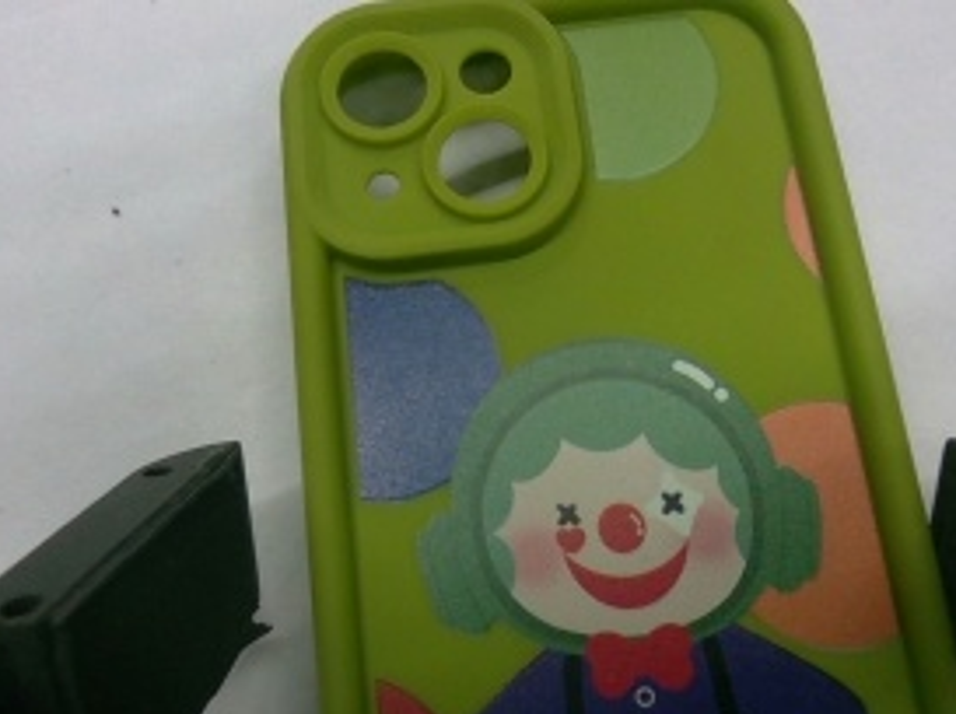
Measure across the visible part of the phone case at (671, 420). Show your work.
Real span: about 7.7 cm
Endpoints: (306, 447), (893, 405)
Span in the image = sqrt((893 - 306)^2 + (447 - 405)^2) = 589 px
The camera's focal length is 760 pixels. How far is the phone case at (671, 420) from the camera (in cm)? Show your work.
Distance from the camera = focal length * real span / span in the image = 760 * 7.7 / 589 = 9.9 cm
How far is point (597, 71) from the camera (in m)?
0.112
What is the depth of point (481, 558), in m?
0.097
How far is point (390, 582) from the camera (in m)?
0.097
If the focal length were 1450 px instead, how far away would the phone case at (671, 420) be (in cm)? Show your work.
Distance from the camera = focal length * real span / span in the image = 1450 * 7.7 / 589 = 19.0 cm
